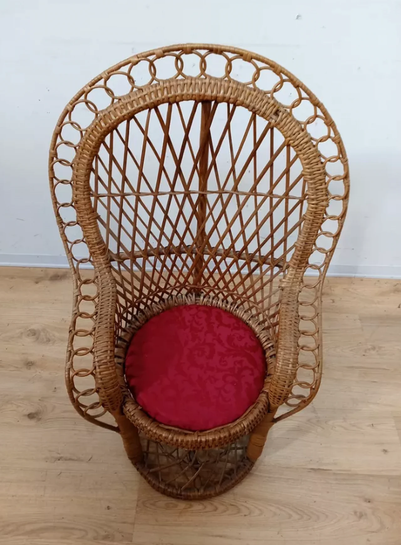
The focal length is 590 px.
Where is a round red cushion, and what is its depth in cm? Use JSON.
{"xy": [195, 367], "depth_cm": 130.2}
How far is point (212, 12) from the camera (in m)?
1.442
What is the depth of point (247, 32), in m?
1.466
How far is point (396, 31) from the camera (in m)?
1.460
